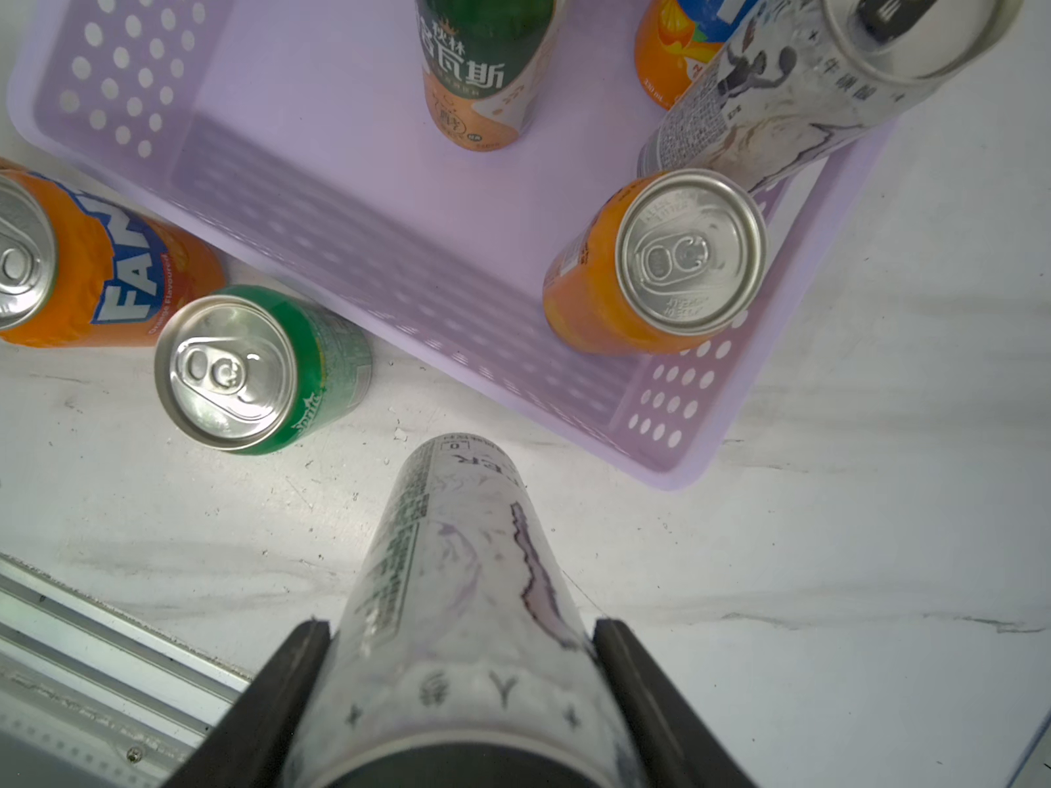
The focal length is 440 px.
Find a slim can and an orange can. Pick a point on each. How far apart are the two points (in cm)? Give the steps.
Slim can: at (458, 682), depth ≈ 5.6 cm
Orange can: at (38, 261), depth ≈ 16.8 cm
Gap across the image ≈ 18.0 cm
Depth gap = 16.8 − 5.6 = 11.2 cm
Straight-line distance = √(gap across the image² + depth gap²) = √(18.0² + 11.2²) = 21.2 cm
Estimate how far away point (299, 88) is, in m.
0.265
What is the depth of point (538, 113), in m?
0.264
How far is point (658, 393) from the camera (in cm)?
24.4
